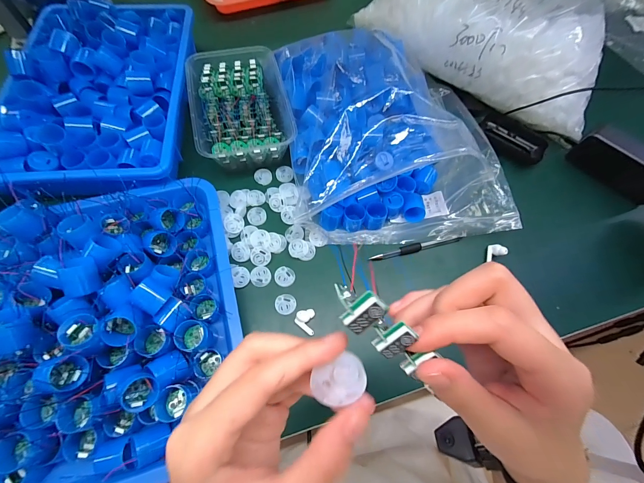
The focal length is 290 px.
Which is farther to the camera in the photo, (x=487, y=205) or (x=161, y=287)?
(x=487, y=205)

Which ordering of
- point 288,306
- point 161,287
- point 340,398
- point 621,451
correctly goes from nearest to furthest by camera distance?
1. point 340,398
2. point 161,287
3. point 288,306
4. point 621,451

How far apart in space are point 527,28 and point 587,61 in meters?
0.120

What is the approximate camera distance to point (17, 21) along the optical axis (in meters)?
0.539

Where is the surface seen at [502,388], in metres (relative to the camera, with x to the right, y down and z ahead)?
(0.091, 0.074, 0.147)

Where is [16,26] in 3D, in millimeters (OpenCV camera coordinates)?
(-570, -402, 542)

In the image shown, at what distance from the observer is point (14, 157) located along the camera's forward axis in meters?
0.370

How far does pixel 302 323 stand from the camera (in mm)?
349

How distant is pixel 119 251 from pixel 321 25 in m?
0.629

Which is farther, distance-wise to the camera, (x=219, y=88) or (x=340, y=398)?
(x=219, y=88)

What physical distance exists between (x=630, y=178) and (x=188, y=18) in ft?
2.482

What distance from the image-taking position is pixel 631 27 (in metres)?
0.648

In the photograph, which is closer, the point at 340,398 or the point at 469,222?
the point at 340,398

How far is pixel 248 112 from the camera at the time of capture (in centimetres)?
42.4

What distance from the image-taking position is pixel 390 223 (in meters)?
0.419

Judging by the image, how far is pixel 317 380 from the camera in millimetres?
136

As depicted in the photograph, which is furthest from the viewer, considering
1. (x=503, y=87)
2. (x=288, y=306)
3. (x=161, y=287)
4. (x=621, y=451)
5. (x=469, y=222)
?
(x=621, y=451)

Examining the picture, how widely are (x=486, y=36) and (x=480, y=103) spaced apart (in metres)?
0.109

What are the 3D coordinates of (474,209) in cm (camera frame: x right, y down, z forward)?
(21.2, -4.5, 40.5)

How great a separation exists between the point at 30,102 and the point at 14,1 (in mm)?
337

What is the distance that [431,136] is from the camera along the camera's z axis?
1.453 feet

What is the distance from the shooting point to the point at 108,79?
1.457 ft

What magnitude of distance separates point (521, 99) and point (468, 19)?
5.85 inches
